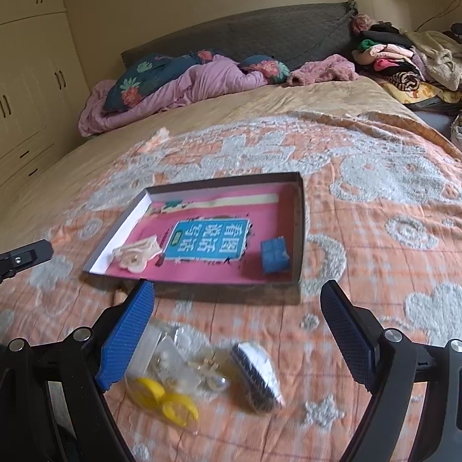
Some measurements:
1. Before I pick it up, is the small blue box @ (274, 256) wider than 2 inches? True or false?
False.
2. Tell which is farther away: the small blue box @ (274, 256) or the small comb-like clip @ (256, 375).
The small blue box.
